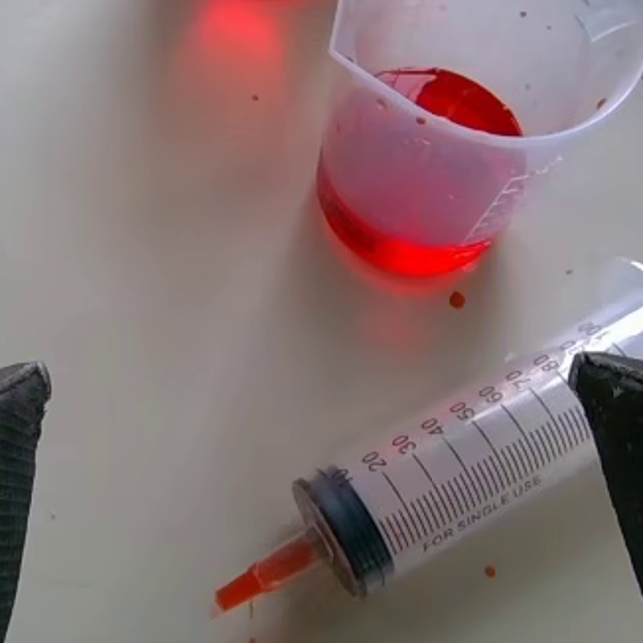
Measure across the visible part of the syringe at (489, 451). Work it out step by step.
Real span ≈ 3.5 cm
Edges: (453, 395), (523, 502)
Span in the image = √((523 − 453)² + (502 − 395)²) = 128 px
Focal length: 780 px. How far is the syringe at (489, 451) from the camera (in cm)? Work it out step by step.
Depth = focal length × real span / span in the image = 780 × 3.5 / 128 = 21.3 cm
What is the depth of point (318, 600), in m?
0.228
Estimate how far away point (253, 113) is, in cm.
28.6
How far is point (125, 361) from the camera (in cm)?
25.2
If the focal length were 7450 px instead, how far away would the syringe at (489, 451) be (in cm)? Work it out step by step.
Depth = focal length × real span / span in the image = 7450 × 3.5 / 128 = 203.7 cm
